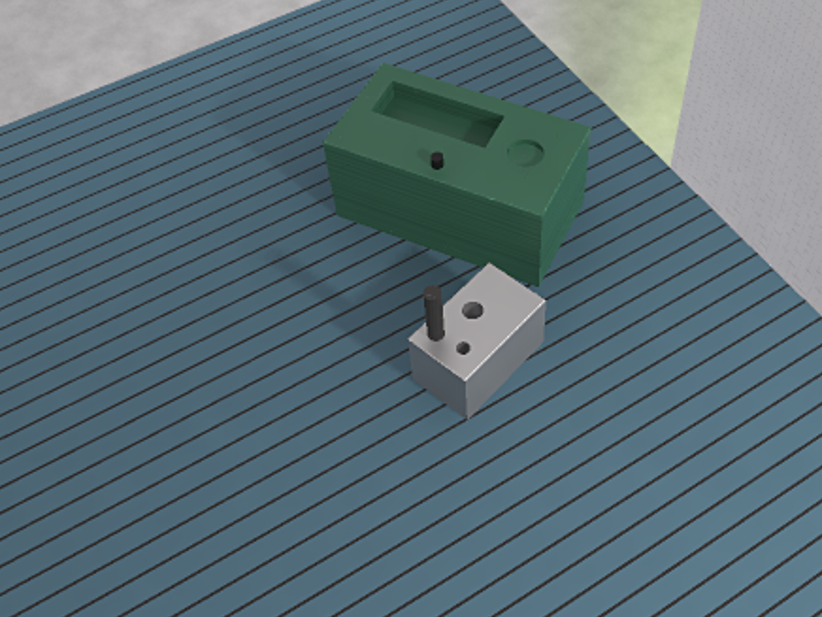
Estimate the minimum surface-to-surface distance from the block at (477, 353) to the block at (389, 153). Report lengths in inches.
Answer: 1.0
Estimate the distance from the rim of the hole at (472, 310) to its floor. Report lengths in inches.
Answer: 0.5
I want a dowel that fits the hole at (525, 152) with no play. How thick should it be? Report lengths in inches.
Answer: 0.9
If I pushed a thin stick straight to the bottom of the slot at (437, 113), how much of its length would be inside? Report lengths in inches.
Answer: 0.5
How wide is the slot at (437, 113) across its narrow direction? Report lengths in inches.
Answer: 1.2
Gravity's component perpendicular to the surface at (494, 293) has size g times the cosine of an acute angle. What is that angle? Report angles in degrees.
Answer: 0
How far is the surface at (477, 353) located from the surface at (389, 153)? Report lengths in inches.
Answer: 5.5
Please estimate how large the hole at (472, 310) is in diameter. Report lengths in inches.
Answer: 0.5
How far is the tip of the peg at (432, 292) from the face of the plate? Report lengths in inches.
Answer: 1.5
